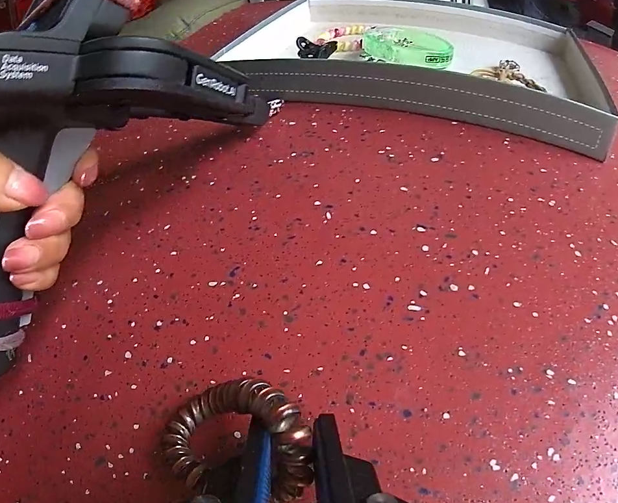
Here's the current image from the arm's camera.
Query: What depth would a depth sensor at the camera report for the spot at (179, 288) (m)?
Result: The spot at (179, 288) appears at a camera distance of 0.183 metres.
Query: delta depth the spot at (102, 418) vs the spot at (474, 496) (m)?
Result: The spot at (102, 418) sits deeper in the scene than the spot at (474, 496), by 0.036 metres.
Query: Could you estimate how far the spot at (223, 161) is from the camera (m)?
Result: The distance between the camera and the spot at (223, 161) comes out to 0.246 metres.
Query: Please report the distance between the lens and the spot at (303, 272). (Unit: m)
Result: Measured from the camera, the spot at (303, 272) is 0.178 metres away.
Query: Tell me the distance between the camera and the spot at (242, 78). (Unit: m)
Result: The range from the camera to the spot at (242, 78) is 0.169 metres.
